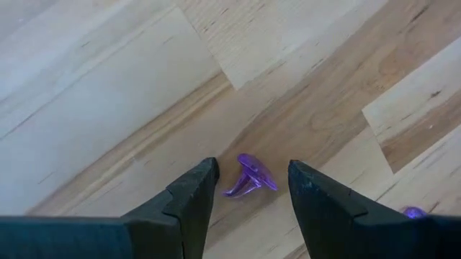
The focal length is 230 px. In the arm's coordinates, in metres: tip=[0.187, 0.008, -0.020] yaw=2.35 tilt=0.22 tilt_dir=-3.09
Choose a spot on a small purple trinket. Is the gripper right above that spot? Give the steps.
Small purple trinket: at (256, 175)
Where the gripper would land: (253, 172)
Offset right in the image ≈ 0.001 m
Offset up in the image ≈ 0.001 m
Image right, in the arm's axes = (cos(yaw), sin(yaw)) = (cos(2.35), sin(2.35)) = (-0.703, 0.711)
Image up, in the arm's axes = (-sin(yaw), cos(yaw)) = (-0.711, -0.703)
Move = offset right × image right + offset up × image up = 0.001 × (-0.703, 0.711) + 0.001 × (-0.711, -0.703) = (-0.001, 0.000) m
New position = tip + move = (0.187, 0.008) + (-0.001, 0.000) = (0.186, 0.008) m
Length of the move = √((-0.001)² + 0.000²) = 0.001 m
Lined up (within 0.02 m)? 0.001 < 0.02, so yes
